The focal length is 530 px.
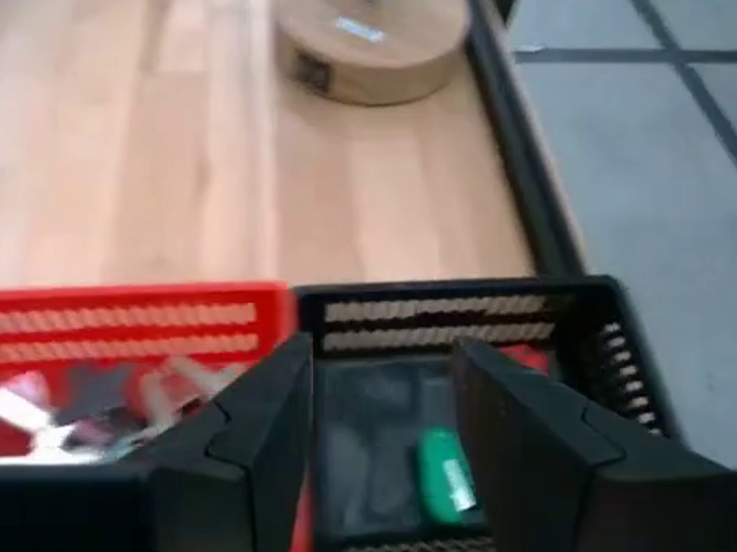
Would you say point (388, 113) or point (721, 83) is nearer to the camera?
point (388, 113)

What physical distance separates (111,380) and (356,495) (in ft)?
0.381

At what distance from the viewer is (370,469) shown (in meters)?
0.242

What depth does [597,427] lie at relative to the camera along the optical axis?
0.070 metres

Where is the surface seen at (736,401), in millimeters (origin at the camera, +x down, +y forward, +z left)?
(291, 1276, -850)

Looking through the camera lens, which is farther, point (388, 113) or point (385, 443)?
point (388, 113)

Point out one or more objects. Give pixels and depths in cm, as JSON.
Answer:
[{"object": "green stapler", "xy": [442, 469], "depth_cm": 23.2}]

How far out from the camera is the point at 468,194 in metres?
0.335

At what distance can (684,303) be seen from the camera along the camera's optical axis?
4.581ft

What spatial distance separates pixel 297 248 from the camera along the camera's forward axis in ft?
0.981

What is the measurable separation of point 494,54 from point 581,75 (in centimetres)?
164.6

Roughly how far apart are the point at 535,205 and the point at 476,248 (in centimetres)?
4.3

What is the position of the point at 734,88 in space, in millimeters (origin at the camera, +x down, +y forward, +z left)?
(-650, 1892, -1264)

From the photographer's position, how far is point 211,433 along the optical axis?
2.52 inches

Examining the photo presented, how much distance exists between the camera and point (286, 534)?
8.2cm

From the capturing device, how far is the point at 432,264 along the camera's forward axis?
30.5 centimetres

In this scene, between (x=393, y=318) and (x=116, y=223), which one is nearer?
(x=393, y=318)
